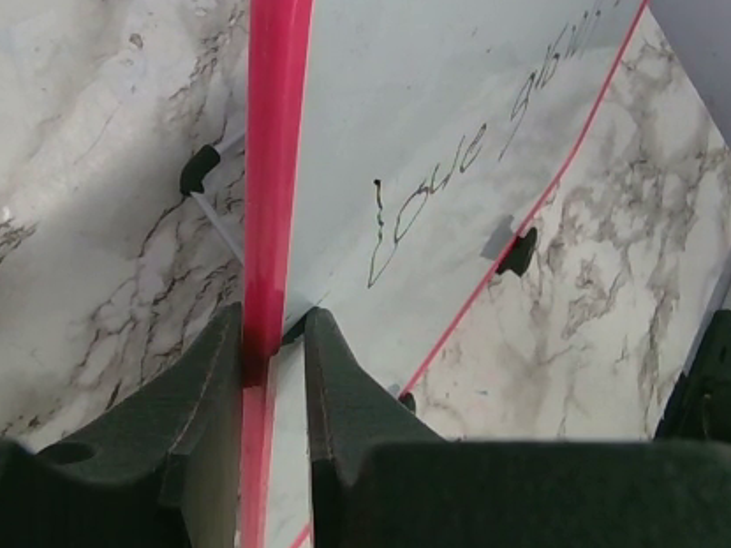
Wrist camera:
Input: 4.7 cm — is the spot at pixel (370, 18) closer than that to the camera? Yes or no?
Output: no
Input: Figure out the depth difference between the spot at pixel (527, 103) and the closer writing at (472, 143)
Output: 4.2 cm
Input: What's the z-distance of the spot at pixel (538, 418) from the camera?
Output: 44.6 cm
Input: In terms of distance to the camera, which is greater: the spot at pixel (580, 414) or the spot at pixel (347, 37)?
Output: the spot at pixel (580, 414)
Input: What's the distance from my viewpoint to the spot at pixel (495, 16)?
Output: 15.8 cm
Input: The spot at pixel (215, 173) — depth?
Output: 32.8 cm
